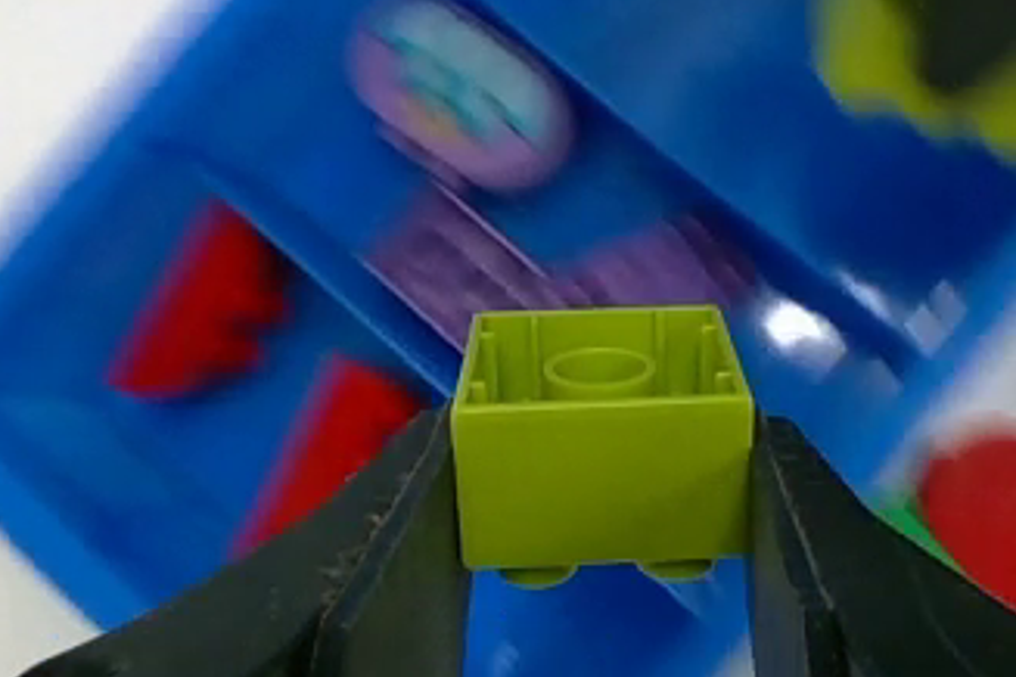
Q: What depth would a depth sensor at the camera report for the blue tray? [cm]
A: approximately 31.1 cm
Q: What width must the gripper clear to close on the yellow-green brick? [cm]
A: approximately 3.1 cm
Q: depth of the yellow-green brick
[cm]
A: approximately 12.7 cm
